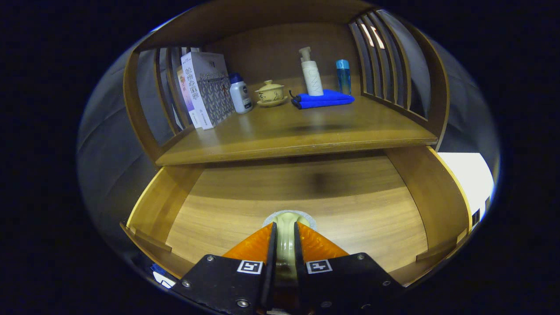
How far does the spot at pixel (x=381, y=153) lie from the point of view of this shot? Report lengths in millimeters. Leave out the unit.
278

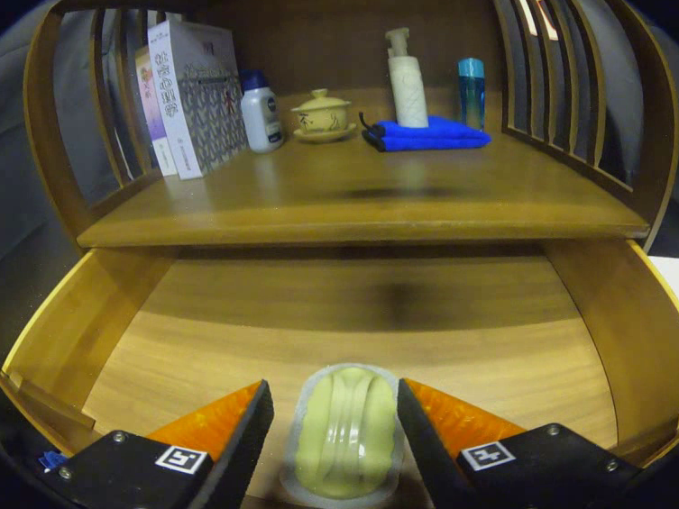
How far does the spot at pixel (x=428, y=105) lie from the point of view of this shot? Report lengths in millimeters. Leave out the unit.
407

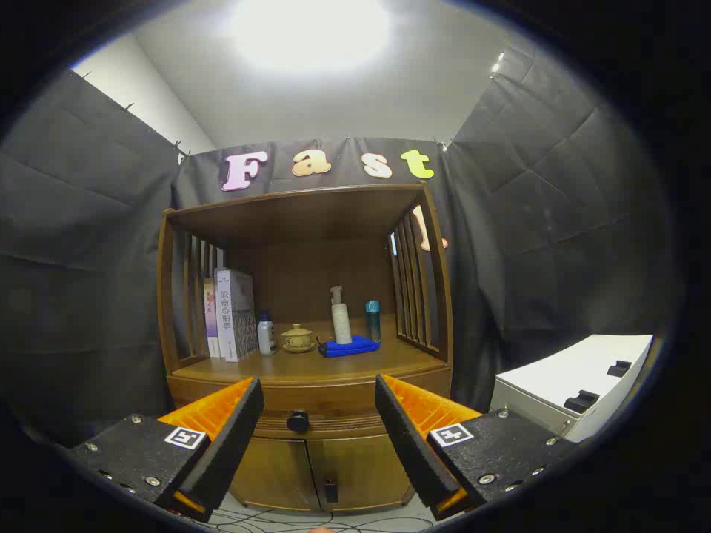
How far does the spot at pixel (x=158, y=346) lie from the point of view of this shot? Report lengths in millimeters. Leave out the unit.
731

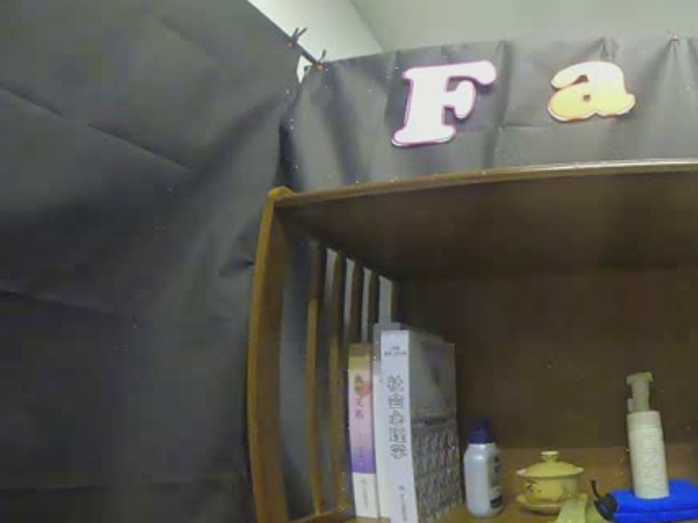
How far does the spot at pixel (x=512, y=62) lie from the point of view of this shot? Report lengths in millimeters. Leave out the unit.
1470

